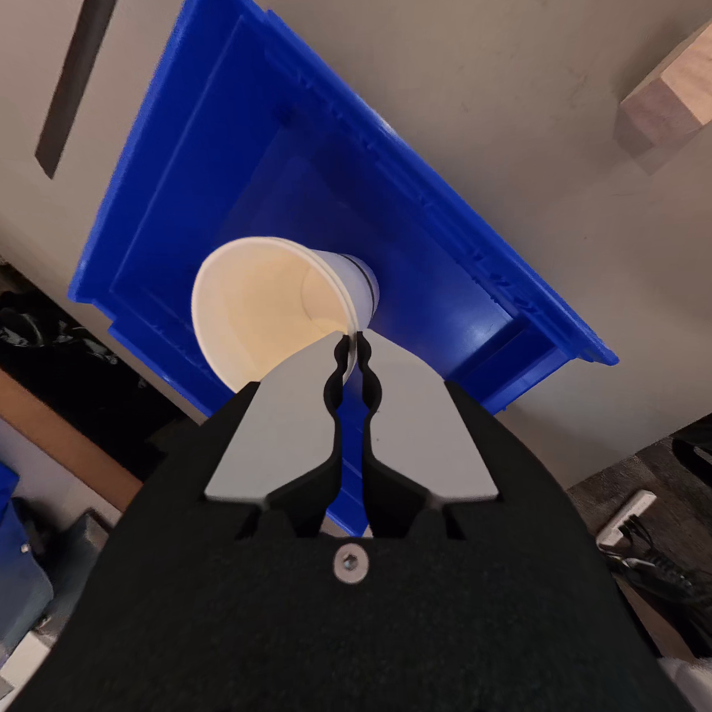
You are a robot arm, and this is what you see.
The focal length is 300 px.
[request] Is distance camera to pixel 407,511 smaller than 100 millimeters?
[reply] yes
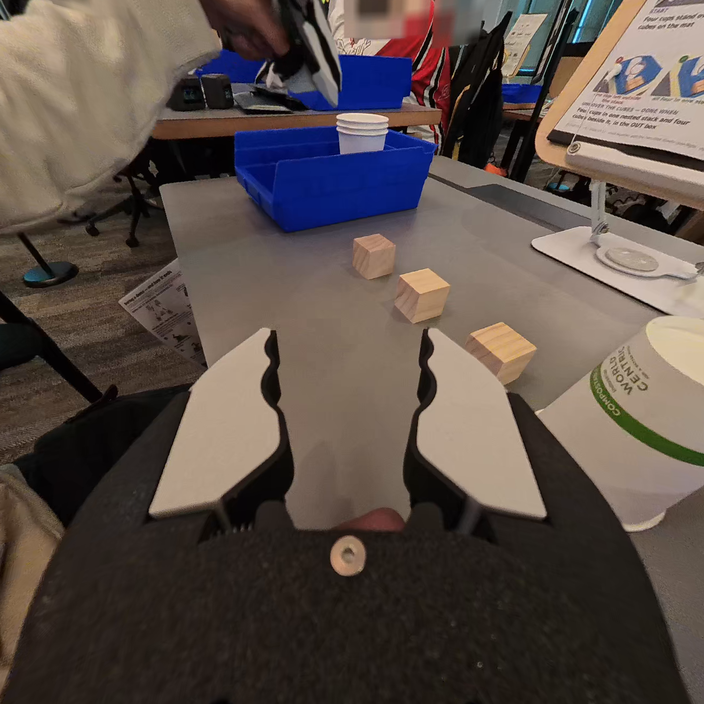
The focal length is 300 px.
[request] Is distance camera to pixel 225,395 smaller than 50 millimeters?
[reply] no
